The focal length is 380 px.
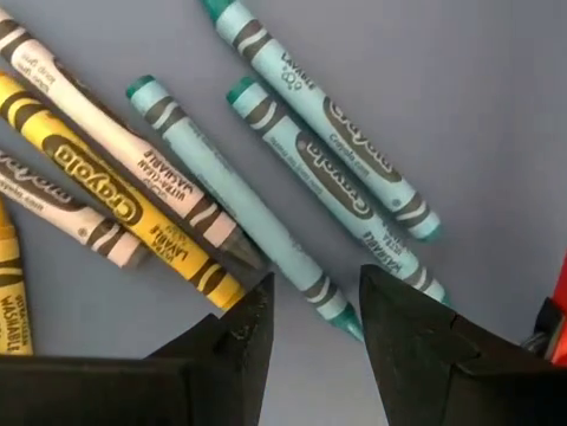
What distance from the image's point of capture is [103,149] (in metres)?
0.097

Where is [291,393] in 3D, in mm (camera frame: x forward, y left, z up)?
(113, -2, -54)

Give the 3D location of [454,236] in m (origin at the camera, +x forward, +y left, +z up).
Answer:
(0.113, -0.050, -0.007)

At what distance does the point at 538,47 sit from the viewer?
0.109 meters

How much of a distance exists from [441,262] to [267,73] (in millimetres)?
73

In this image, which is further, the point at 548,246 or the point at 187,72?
the point at 548,246

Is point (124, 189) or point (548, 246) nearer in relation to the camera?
point (124, 189)

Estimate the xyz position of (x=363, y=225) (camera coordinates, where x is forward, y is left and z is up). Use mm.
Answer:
(105, -22, -3)

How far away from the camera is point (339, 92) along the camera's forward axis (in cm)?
10.3

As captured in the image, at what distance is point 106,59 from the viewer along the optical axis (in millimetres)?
95

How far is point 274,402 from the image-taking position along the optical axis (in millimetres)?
113

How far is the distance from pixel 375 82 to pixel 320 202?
36mm

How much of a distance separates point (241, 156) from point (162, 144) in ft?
0.068

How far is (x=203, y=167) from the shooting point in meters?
0.096

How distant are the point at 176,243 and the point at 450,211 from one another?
7.7 cm

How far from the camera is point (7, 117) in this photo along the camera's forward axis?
8.8 centimetres

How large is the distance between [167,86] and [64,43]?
0.088 feet

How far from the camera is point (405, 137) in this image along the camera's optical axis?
0.352 ft

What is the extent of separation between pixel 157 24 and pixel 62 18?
0.023m

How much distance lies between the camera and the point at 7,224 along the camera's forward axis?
94mm
